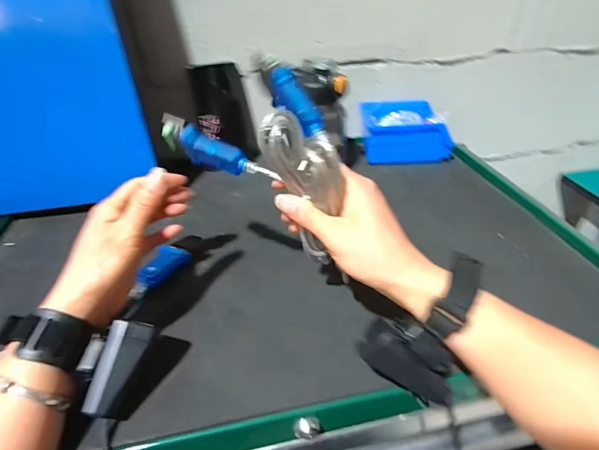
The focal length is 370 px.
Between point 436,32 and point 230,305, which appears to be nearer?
point 230,305

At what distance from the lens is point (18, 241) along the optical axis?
491 millimetres

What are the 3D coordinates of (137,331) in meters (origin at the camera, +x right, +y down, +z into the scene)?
(-0.127, 0.083, 0.292)

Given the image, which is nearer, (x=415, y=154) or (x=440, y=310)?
(x=440, y=310)

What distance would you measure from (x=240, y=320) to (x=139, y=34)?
435 millimetres

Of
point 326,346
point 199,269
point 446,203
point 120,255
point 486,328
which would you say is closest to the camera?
point 486,328

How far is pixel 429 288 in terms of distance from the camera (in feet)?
0.89

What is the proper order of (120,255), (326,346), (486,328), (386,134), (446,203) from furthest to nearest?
(386,134) → (446,203) → (326,346) → (120,255) → (486,328)

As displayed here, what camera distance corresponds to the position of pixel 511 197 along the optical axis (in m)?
0.51

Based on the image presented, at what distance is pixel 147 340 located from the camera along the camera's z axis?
0.29 meters

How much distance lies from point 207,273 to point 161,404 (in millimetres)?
155

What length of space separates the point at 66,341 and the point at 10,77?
0.99 m

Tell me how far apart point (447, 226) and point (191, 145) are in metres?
0.34

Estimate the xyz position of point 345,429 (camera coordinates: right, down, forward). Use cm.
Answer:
(4.0, 17.8, 32.6)

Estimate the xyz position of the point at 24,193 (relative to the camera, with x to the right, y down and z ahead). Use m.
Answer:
(-0.749, -0.085, 1.022)

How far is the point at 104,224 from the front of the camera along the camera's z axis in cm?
29.8

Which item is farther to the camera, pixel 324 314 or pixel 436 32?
pixel 436 32

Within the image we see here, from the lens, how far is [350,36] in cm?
58.9

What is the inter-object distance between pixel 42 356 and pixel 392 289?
250 millimetres

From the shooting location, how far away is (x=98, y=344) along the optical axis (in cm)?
28.3

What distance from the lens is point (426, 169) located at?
594 millimetres

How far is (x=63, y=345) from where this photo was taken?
262 mm

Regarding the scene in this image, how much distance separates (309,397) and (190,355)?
113 mm
